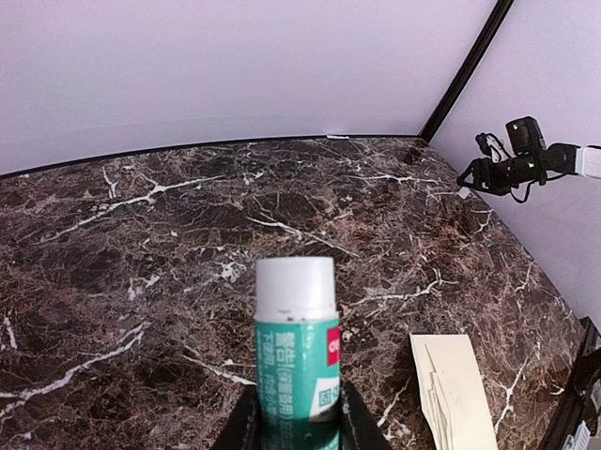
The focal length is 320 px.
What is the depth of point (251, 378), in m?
0.298
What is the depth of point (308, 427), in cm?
7.2
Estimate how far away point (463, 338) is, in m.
0.413
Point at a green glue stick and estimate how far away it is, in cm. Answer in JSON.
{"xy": [297, 349], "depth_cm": 7.4}
